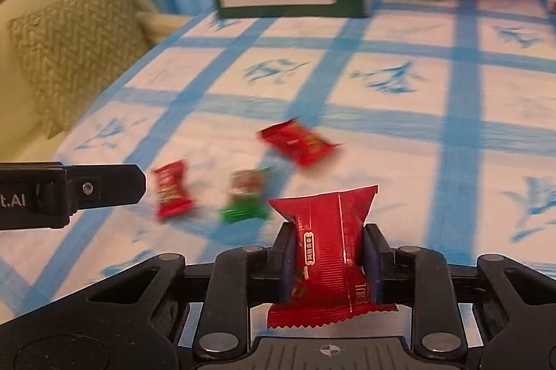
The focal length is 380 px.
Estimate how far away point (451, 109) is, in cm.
27.8
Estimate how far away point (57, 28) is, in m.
0.81
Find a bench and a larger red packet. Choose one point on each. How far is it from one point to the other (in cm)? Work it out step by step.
Bench: at (483, 116), depth ≈ 26.8 cm
Larger red packet: at (299, 142), depth ≈ 25.2 cm
Difference across the image ≈ 13.6 cm
Depth difference = 26.8 − 25.2 = 1.6 cm
Distance = √(difference across the image² + depth difference²) = √(13.6² + 1.6²) = 13.7 cm
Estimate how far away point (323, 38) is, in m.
0.39
